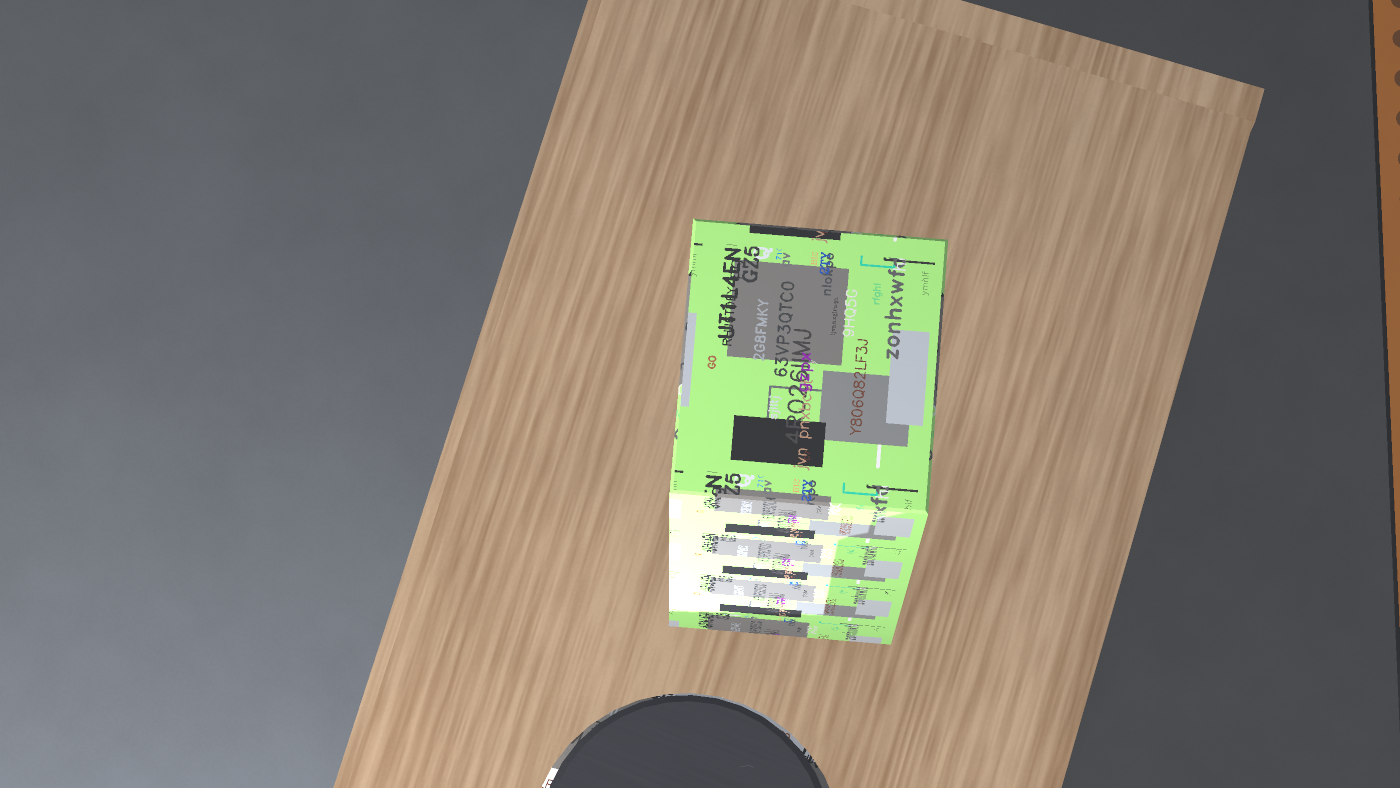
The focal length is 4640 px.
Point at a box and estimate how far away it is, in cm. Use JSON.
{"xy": [803, 429], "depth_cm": 118.3}
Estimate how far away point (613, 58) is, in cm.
141.2
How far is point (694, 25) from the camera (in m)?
1.42
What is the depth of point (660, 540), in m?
1.38
